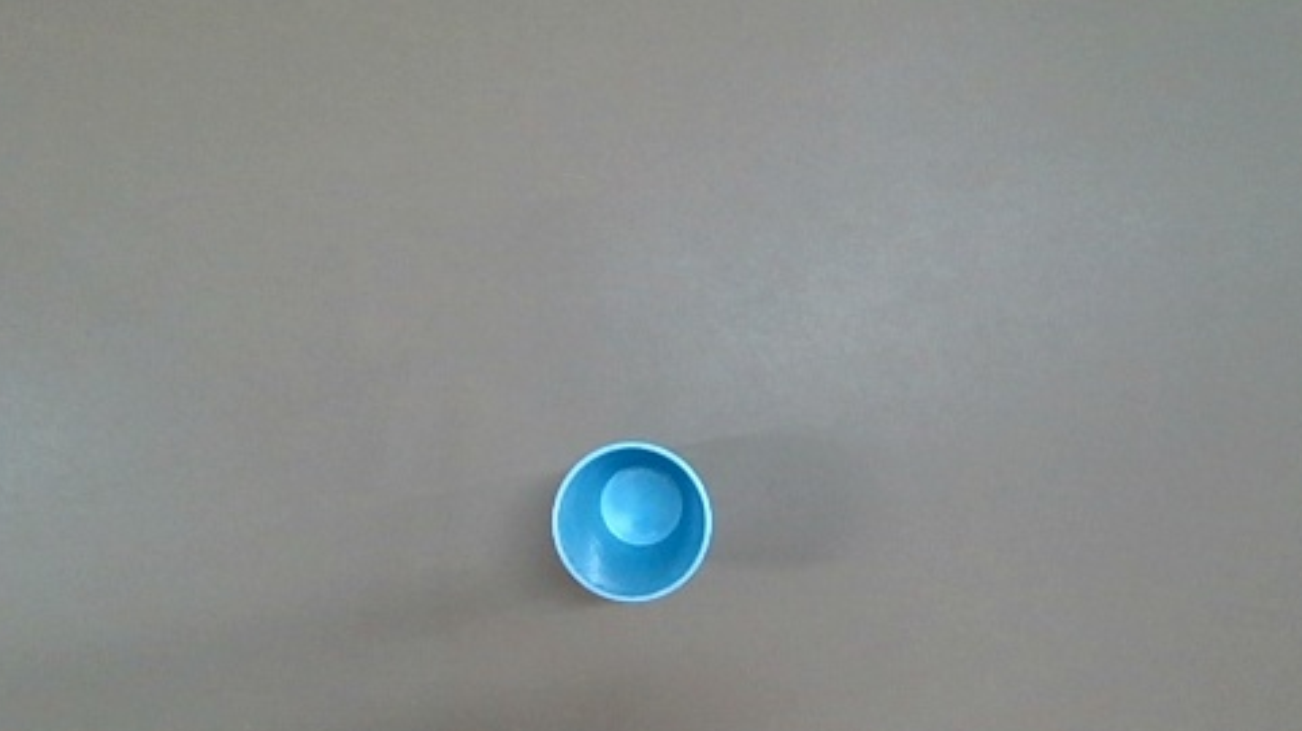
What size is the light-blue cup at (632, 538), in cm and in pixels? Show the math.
Actual size: about 8.8 cm
Opposite edges: (632, 442), (632, 602)
Size in pixels = 602 - 442 = 160 px
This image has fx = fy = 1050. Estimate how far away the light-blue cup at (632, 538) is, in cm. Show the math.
Distance from the camera = focal length * actual size / size in pixels = 1050 * 8.8 / 160 = 57.8 cm
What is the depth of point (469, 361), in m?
0.606
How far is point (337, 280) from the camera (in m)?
0.601
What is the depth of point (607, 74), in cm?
58.7
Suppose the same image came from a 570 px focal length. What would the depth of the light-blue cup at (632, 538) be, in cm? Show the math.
Distance from the camera = focal length * actual size / size in pixels = 570 * 8.8 / 160 = 31.4 cm
